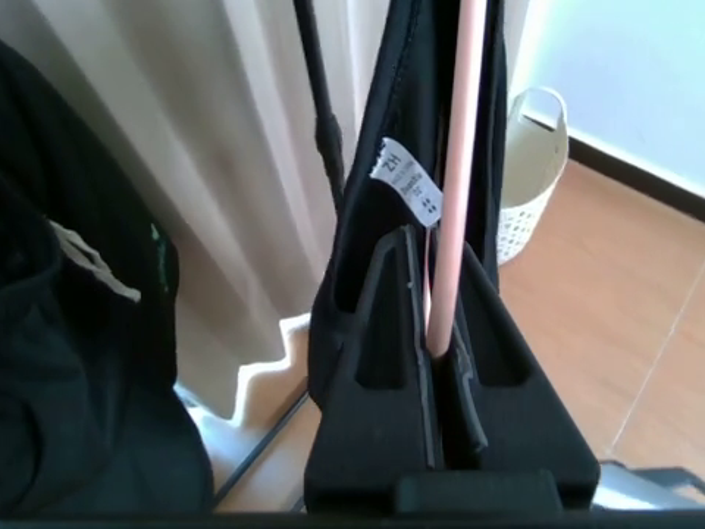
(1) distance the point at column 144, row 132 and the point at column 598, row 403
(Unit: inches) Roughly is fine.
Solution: about 44 inches
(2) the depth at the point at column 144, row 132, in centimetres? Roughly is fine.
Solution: about 62 centimetres
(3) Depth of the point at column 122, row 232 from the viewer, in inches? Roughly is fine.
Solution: about 22 inches
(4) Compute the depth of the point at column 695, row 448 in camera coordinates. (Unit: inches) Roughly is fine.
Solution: about 41 inches
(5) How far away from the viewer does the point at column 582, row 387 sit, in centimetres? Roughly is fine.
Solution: about 116 centimetres
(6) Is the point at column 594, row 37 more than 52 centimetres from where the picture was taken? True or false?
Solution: true
